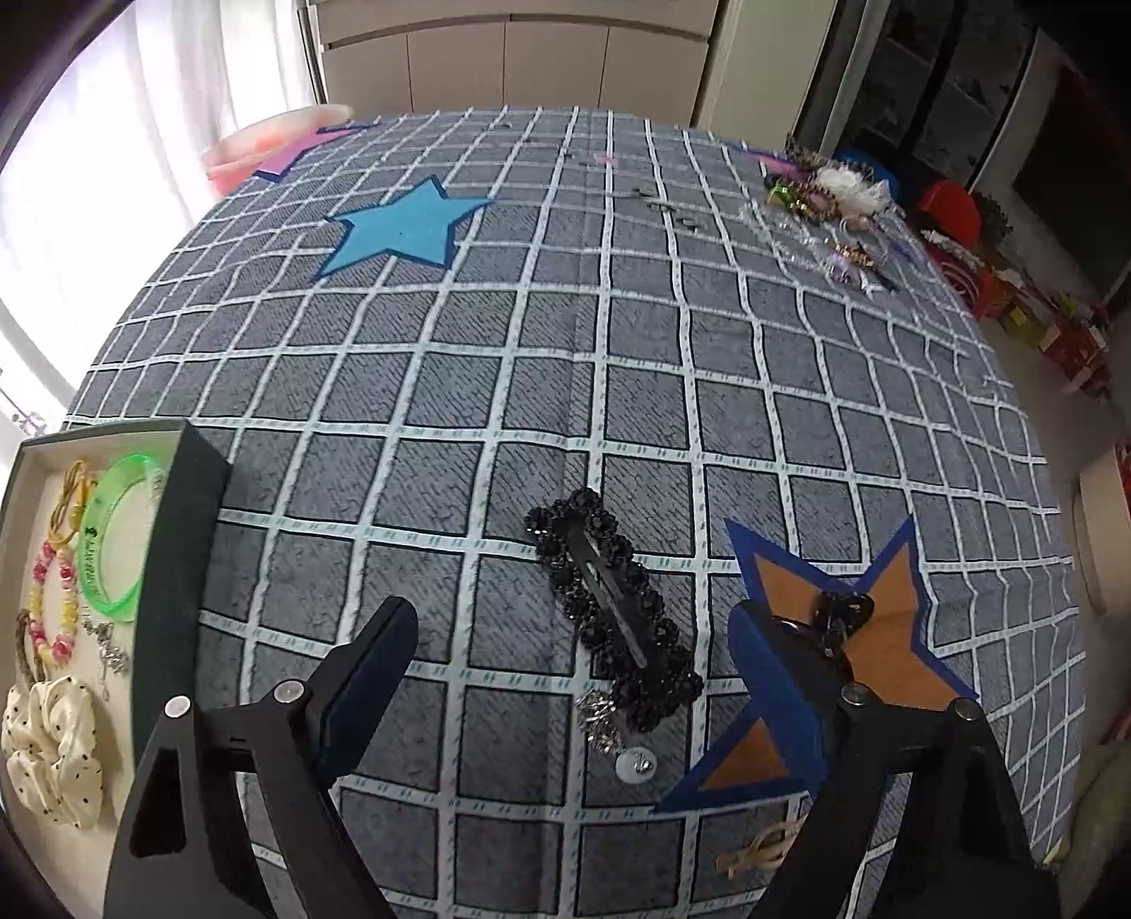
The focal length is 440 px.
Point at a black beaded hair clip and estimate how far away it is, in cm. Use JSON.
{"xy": [602, 588], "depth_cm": 13.5}
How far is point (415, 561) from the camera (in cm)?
13.9
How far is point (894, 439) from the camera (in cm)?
18.3
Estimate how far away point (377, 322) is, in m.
0.185
